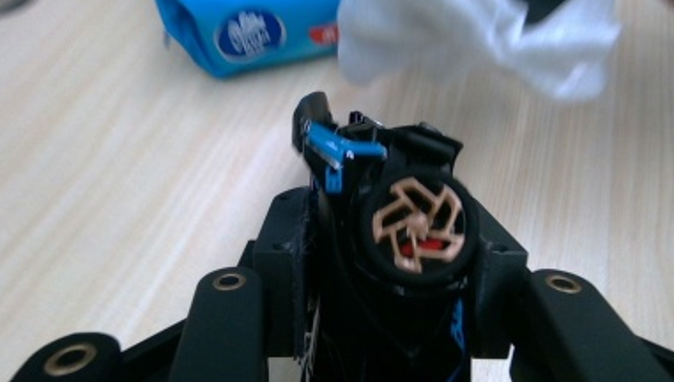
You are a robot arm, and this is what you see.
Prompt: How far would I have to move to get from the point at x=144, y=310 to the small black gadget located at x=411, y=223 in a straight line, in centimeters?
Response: 14.1

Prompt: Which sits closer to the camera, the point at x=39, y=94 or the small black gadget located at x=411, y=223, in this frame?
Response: small black gadget located at x=411, y=223

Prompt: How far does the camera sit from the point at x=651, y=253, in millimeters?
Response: 169

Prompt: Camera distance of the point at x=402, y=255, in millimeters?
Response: 75

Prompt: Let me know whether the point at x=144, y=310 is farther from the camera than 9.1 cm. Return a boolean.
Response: True

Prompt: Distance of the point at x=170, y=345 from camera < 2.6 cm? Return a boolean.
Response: False

